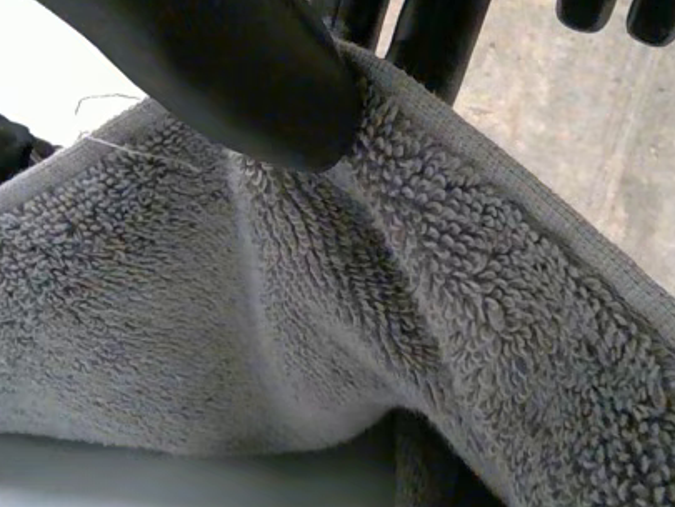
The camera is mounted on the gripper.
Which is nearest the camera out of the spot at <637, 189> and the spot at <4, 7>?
The spot at <637, 189>.
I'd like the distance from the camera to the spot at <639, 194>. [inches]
22.7 in.
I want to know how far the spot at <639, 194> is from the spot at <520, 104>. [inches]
5.9 in.
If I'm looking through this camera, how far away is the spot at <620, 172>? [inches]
23.1 in.
